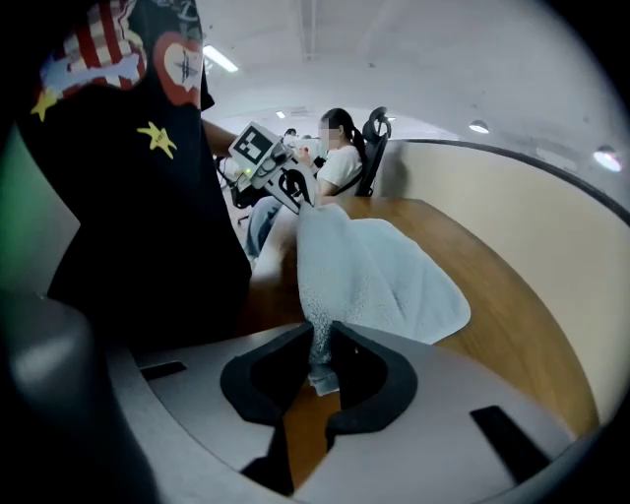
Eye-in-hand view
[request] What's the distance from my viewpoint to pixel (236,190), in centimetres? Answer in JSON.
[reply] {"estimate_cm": 163.4}
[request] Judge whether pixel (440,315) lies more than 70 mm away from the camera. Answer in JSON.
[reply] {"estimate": true}
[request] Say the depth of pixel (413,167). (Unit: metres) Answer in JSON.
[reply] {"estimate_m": 0.614}
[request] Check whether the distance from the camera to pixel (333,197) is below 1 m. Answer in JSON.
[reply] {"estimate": true}
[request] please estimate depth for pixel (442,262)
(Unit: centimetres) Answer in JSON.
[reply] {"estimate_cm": 24.8}
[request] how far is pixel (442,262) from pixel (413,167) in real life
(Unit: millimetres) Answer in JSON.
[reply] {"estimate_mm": 610}
